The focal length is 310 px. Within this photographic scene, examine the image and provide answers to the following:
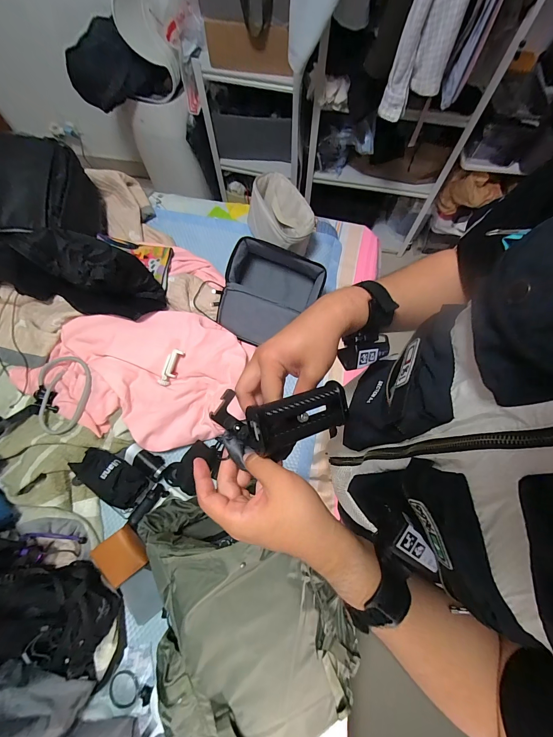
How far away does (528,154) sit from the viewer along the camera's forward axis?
119.8 centimetres

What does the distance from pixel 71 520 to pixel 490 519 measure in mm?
886

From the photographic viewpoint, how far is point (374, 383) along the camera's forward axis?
40.3cm

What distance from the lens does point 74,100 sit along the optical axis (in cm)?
172.9

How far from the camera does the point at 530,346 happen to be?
175 millimetres

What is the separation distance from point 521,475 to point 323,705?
68.8cm

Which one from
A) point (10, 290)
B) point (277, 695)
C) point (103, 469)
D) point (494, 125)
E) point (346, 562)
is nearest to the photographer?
point (346, 562)

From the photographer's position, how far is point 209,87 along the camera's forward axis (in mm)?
1269

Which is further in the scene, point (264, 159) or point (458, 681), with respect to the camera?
point (264, 159)

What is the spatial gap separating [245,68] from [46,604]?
67.68 inches

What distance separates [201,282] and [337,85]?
86.7 centimetres

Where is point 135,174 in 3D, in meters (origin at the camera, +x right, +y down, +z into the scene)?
(-0.865, -1.200, 1.958)

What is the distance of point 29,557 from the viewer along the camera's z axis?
0.679 meters

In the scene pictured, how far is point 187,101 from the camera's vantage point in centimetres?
127.7

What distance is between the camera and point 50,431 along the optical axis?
31.77 inches

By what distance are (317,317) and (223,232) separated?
2.784ft

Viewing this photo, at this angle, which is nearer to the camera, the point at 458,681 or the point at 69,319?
the point at 458,681

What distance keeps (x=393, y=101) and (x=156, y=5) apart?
1.097 m

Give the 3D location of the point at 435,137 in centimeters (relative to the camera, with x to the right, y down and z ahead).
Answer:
(62.5, -90.5, 120.1)

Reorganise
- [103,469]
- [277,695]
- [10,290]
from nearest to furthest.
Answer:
[277,695], [103,469], [10,290]

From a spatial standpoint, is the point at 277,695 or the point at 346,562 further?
the point at 277,695

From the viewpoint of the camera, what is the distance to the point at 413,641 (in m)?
0.267

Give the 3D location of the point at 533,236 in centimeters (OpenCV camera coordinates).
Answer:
(15.7, -8.0, 18.3)
